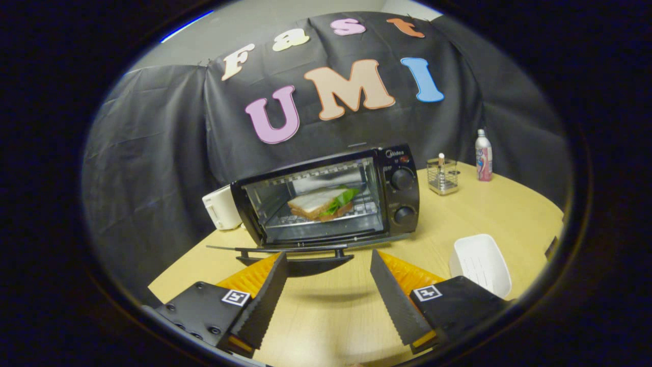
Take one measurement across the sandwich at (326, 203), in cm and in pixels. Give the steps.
Physical span ≈ 13.6 cm
Endpoints: (291, 211), (352, 199)
Span in pixels = √((352 - 291)² + (211 - 199)²) = 62 px
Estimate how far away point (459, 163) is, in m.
0.64
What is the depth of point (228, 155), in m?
0.85
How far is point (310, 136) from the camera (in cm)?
74.8
